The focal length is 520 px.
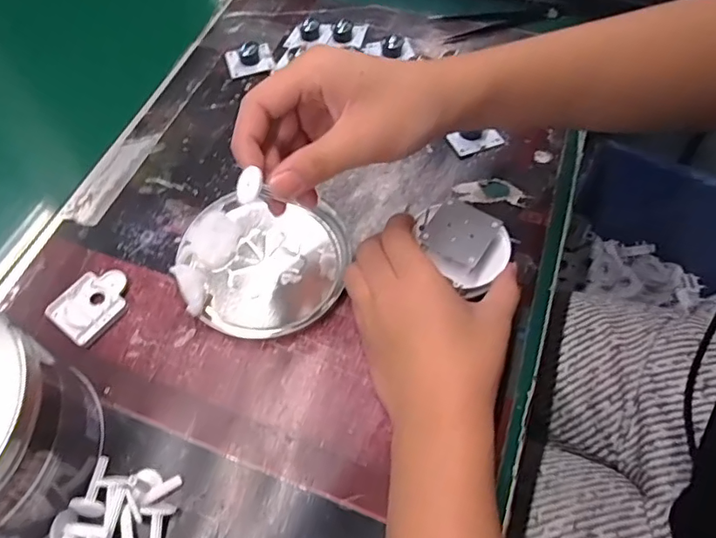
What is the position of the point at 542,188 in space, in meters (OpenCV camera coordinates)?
(0.147, -0.066, 0.444)

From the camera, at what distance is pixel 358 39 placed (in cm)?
53.4

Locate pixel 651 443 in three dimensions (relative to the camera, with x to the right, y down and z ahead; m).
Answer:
(0.266, 0.159, 0.514)

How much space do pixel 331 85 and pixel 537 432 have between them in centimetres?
47.2

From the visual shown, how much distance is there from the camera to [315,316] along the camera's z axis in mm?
376

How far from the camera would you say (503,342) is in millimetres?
326

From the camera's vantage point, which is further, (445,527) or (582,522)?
(582,522)

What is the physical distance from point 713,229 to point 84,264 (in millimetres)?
1170

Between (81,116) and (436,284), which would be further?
(81,116)

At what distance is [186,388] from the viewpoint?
344mm

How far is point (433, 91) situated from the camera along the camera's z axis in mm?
301

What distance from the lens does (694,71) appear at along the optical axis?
13.41 inches

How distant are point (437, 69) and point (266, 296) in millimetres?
192

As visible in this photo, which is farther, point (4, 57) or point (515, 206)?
point (4, 57)

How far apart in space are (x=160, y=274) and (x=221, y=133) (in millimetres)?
148

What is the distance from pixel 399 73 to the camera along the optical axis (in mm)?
298

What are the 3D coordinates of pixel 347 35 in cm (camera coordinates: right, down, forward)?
(-1.3, -23.4, 52.2)

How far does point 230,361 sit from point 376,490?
0.415 ft

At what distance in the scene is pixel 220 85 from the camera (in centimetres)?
49.1

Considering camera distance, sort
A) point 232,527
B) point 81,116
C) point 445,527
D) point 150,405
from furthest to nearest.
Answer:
1. point 81,116
2. point 150,405
3. point 232,527
4. point 445,527

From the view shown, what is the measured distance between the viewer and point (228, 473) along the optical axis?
31.9 cm

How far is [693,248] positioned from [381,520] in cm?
110.8

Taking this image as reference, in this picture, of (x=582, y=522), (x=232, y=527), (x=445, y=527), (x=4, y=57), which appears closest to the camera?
(x=445, y=527)
